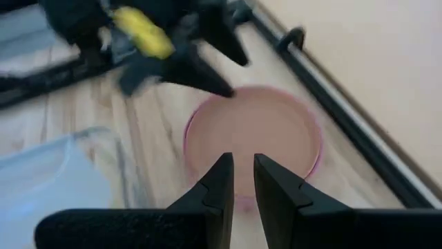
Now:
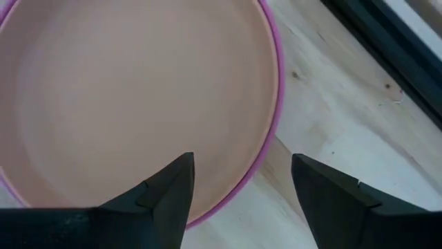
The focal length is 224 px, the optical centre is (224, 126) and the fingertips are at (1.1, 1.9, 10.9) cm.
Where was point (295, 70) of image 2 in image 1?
[327, 162]
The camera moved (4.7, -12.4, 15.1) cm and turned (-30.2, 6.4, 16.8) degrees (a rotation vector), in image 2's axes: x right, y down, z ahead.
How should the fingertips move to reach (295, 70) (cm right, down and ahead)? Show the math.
In image 1: (327, 162)
Lens distortion: small
Without the rotation = (327, 162) rotated by (30.2, -6.4, -16.8) degrees = (294, 12)
Disparity in y = 12 − 70 = -58 px
Pixels from centre = 12 − 126 = -114 px
Depth = (focal length × move down − pixels from centre × move ahead) ÷ disparity = (224 × (-12.4) − (-114) × 15.1) ÷ (-58) = (-2777.6 − (-1721.4)) ÷ (-58) = -1056.2 ÷ (-58) = 18.2 cm
Right of the camera = (x − centre x) × depth ÷ focal length = (295 − 224) × 18.2 ÷ 224 = 5.8 cm
Down from the camera = (y − centre y) × depth ÷ focal length = (70 − 126) × 18.2 ÷ 224 = -4.5 cm
From the fingertips = (right, down, depth) − fingertips = (5.8, -4.5, 18.2) − (1.1, 1.9, 10.9) = (4.7, -6.4, 7.3) cm
Would closing now pinch that exact spot? no
